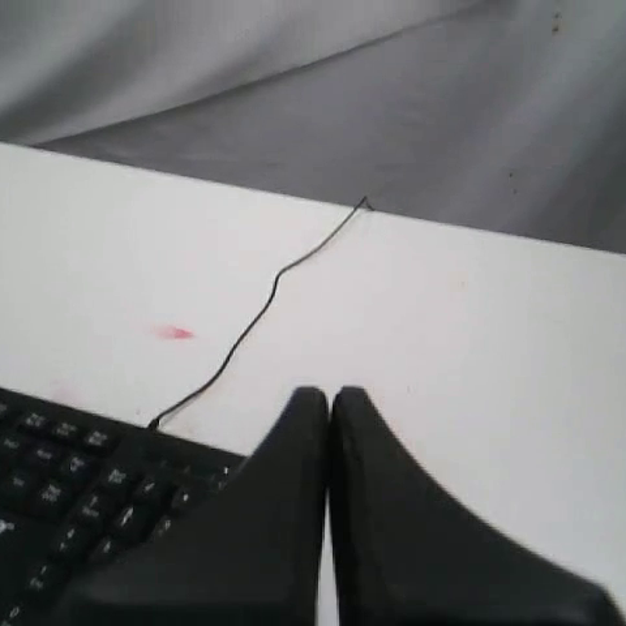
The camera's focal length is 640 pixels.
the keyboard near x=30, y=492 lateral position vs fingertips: Left 0.137 m
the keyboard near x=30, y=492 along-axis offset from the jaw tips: 0.154 m
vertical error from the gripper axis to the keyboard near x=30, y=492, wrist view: Down 0.124 m
